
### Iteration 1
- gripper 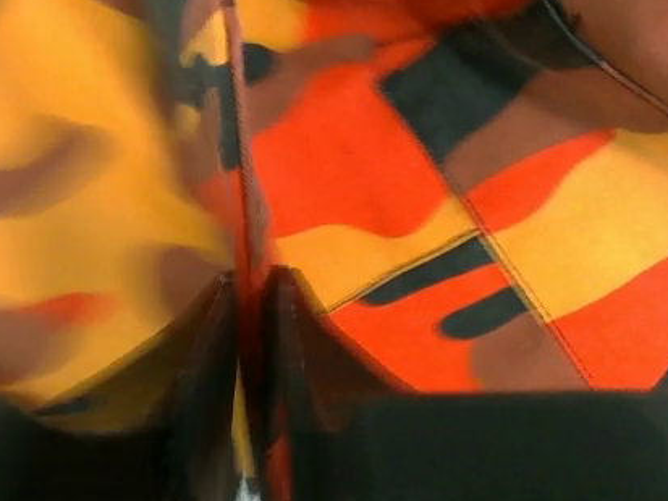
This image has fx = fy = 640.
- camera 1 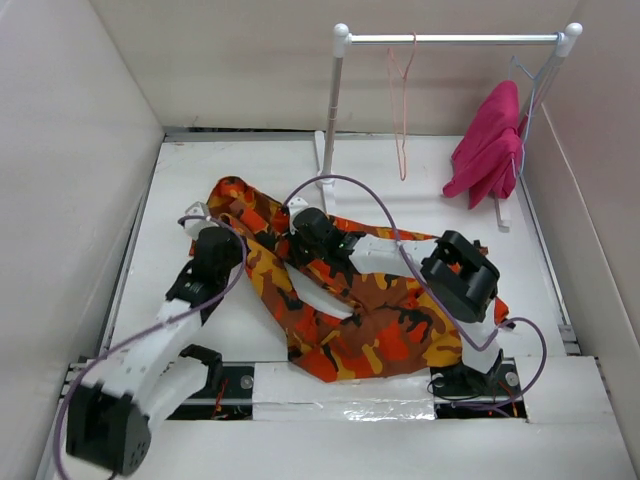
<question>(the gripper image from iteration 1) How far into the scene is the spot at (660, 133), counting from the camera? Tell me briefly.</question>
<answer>Looks like 0.196 m.</answer>
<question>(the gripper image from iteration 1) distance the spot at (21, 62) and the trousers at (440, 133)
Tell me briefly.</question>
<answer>Estimated: 0.141 m.</answer>

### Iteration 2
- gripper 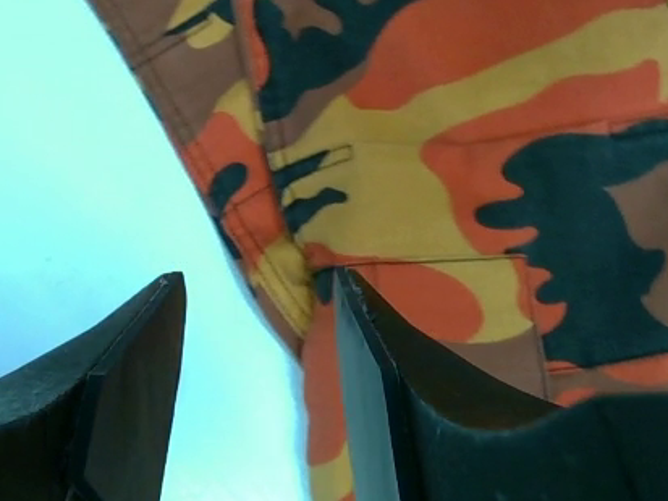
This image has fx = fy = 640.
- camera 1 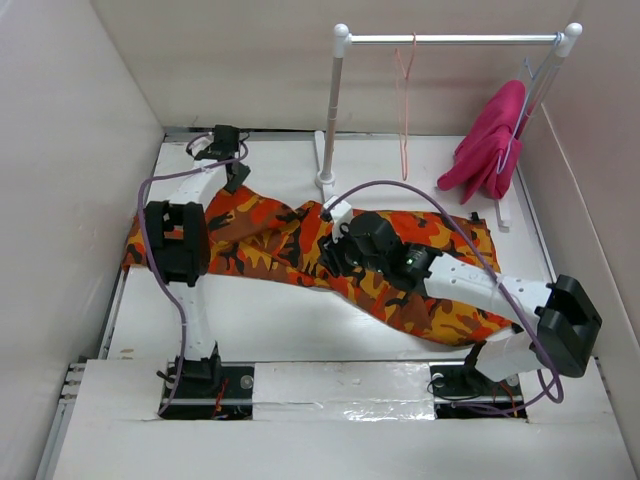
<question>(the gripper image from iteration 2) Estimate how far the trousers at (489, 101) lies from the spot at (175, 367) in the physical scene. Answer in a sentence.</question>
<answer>I'd say 0.216 m.</answer>
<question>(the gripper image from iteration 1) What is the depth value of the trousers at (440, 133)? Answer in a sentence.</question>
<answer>That's 0.205 m.</answer>
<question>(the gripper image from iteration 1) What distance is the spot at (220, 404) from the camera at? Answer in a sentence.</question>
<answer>I'd say 0.084 m.</answer>
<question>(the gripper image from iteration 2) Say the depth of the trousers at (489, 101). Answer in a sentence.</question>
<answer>The depth is 0.296 m.</answer>
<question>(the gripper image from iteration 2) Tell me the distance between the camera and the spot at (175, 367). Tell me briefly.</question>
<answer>Estimated at 0.131 m.</answer>
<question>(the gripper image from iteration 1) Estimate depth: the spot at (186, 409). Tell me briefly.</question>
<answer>About 0.074 m from the camera.</answer>
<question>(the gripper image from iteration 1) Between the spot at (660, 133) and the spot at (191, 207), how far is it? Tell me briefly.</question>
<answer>Just about 0.144 m.</answer>
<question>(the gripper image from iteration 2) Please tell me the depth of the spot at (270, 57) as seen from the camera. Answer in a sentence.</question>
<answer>I'd say 0.314 m.</answer>
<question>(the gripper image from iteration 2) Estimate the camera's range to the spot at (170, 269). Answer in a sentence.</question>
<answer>The spot at (170, 269) sits about 0.310 m away.</answer>
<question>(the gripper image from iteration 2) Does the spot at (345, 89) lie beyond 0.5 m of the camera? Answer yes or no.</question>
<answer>no</answer>
